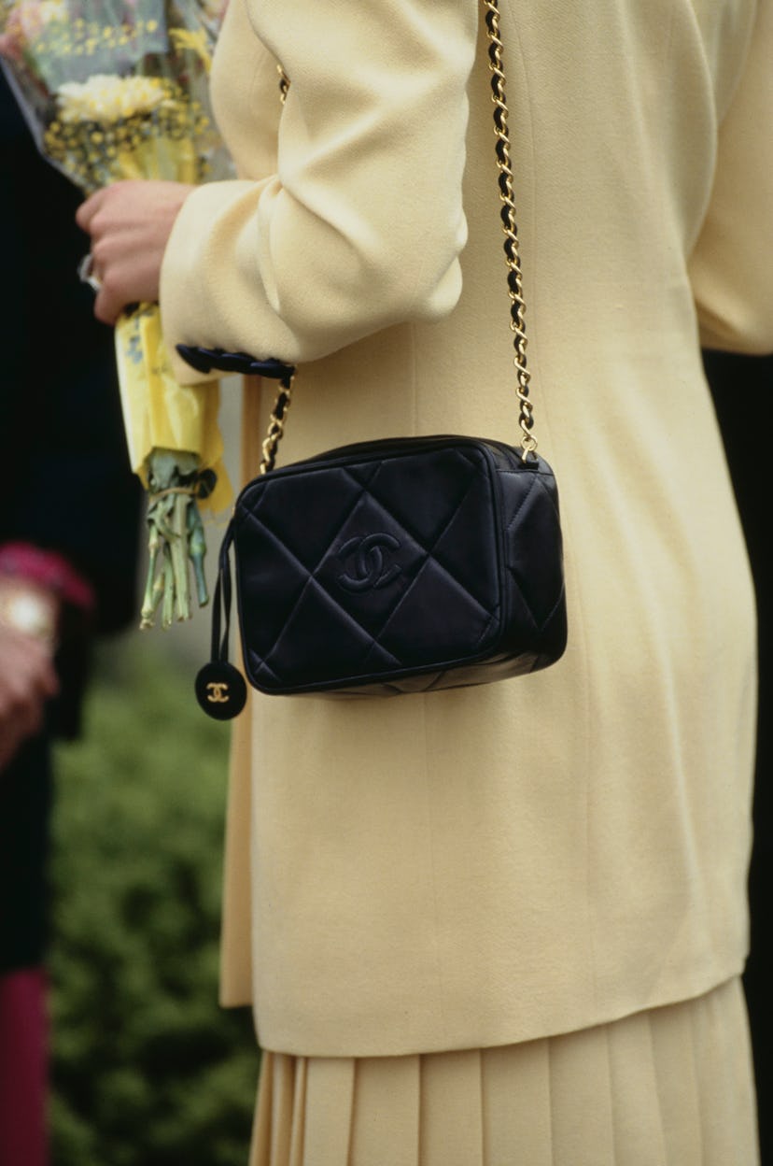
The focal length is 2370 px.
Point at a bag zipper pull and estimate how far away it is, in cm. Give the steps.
Location: (219, 669)
Edges: (219, 718), (229, 525)
Apparent size = √((229 − 219)² + (718 − 525)²) = 193 px
Actual size ≈ 11.8 cm
Distance = focal length × actual size / apparent size = 2370 × 11.8 / 193 = 144.9 cm
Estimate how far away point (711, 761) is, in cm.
152.7
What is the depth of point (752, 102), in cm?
156.2
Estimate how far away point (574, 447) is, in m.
1.453
